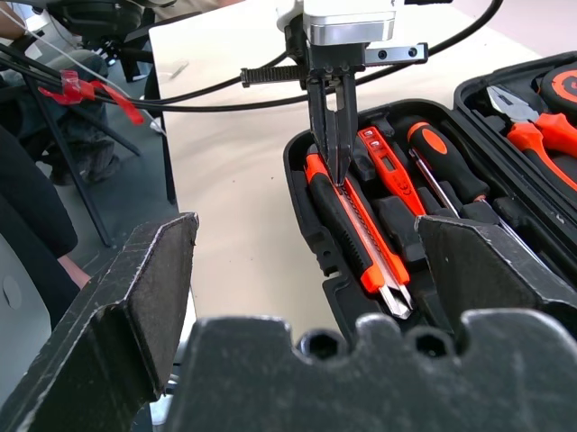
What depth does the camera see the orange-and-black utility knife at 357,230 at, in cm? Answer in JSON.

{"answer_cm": 22.9}

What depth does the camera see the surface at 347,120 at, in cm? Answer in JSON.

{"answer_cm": 23.6}

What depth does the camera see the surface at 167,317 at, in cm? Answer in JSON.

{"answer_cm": 7.3}

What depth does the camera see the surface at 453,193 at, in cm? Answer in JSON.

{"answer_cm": 23.9}

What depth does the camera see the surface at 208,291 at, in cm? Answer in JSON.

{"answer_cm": 24.8}

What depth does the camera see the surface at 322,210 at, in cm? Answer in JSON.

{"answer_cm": 24.5}

